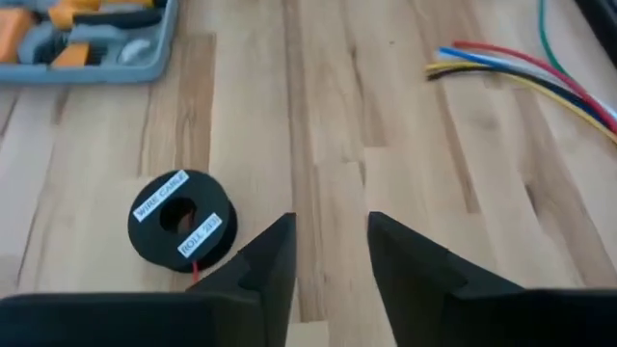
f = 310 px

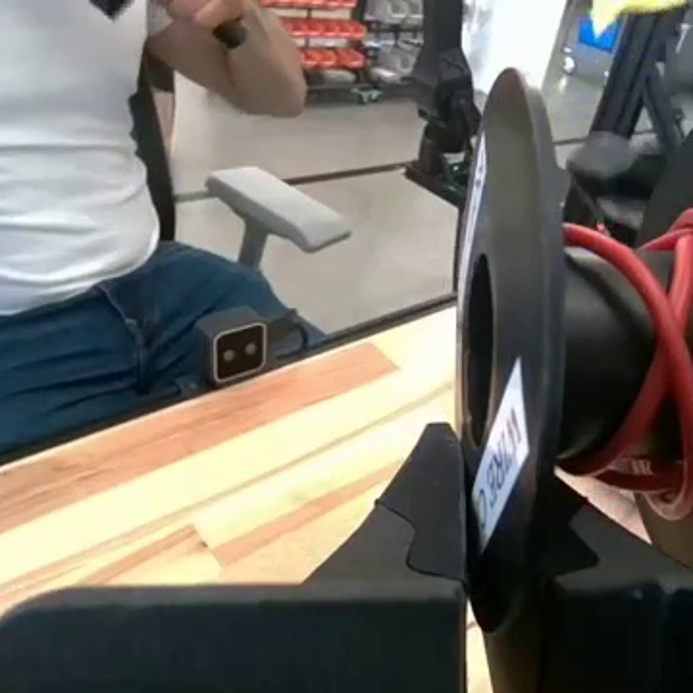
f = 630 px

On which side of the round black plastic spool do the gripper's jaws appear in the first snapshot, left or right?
Right.
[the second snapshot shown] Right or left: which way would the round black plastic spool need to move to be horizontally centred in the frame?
Left.
